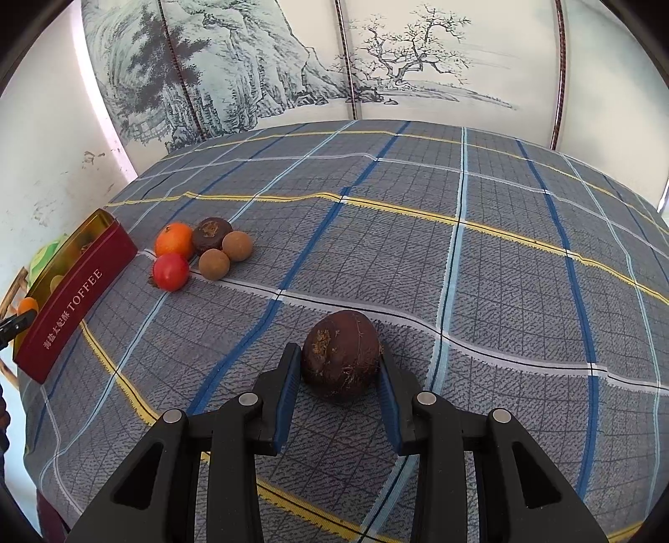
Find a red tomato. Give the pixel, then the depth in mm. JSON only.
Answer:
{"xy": [170, 272], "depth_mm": 169}

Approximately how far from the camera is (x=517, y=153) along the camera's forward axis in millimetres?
284

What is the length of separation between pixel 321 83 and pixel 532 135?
1.676 feet

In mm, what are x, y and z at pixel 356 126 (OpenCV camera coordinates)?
(37, -276, 395)

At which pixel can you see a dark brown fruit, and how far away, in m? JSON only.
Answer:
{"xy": [341, 361], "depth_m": 0.101}

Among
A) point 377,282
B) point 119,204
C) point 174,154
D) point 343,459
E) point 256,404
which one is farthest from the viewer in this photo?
point 174,154

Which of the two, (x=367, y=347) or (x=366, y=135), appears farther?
(x=366, y=135)

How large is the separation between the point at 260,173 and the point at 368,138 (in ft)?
0.56

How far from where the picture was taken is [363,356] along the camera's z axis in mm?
101

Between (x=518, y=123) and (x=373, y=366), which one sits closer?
(x=373, y=366)

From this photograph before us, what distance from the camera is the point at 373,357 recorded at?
0.336 feet

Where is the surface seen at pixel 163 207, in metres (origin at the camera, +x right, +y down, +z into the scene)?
(-0.251, -0.110, 0.304)

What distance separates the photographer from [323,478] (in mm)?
91

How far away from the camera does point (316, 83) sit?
485 millimetres

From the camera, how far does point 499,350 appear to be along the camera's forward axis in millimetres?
117

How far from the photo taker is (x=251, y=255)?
19.4 cm

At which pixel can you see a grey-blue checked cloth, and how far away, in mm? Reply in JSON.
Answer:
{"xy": [418, 250], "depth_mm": 174}

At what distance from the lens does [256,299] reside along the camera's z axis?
164mm

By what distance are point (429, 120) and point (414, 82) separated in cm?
9.9

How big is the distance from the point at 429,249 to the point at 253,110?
667mm
